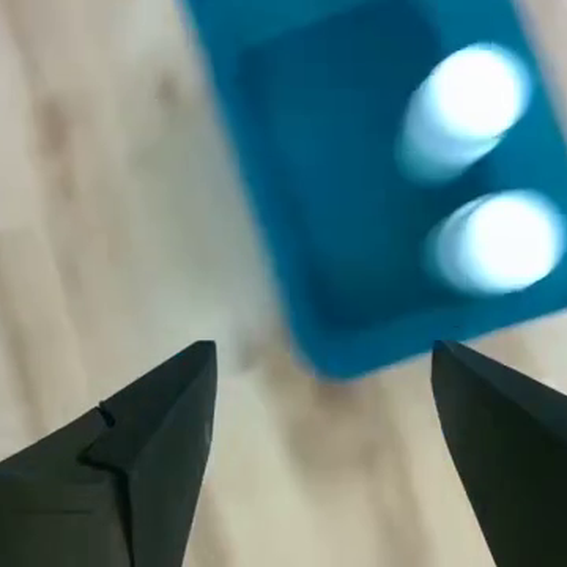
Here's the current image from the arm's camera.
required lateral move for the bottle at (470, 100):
right
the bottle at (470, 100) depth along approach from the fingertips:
11cm
